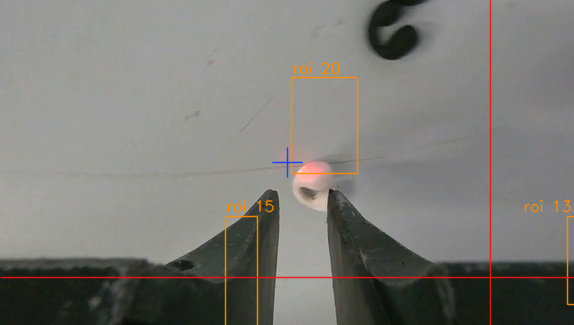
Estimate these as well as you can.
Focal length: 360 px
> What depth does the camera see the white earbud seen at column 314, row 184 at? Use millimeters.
190 mm.
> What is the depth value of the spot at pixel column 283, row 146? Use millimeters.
186 mm.
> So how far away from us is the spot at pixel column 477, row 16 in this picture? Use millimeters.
176 mm.
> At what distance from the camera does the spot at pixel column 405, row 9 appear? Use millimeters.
170 mm.
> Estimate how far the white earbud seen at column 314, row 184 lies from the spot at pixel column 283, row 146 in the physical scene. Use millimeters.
25 mm.
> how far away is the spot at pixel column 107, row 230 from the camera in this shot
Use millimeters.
190 mm.
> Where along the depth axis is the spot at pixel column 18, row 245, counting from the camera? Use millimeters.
187 mm.
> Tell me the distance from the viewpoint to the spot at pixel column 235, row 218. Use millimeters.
195 mm.
